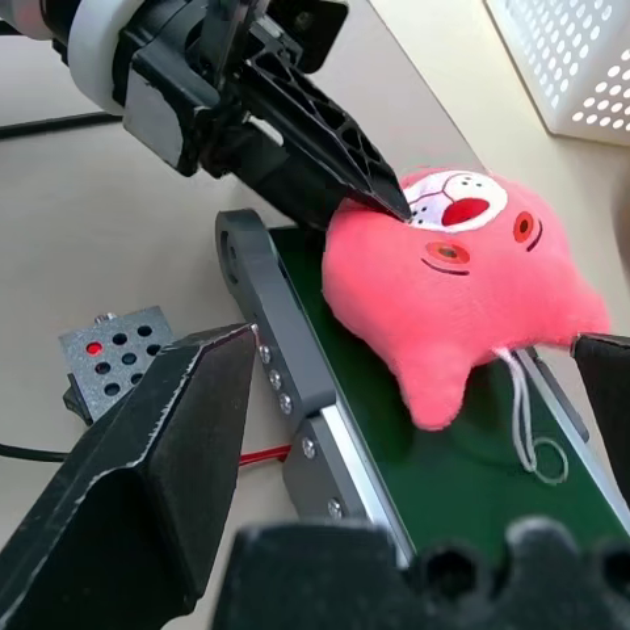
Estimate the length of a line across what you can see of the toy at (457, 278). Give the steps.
Physical span ≈ 8.7 cm
Endpoints: (358, 338), (557, 220)
Span in pixels = √((557 - 358)² + (338 - 220)²) = 231 px
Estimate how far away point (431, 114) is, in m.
0.400
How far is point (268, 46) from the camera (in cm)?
17.0
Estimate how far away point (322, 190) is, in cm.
20.0
